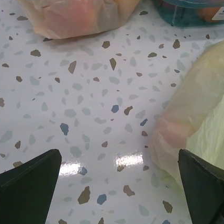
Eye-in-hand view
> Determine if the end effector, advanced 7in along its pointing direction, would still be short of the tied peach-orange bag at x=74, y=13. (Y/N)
Y
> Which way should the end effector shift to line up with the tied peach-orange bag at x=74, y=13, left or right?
Left
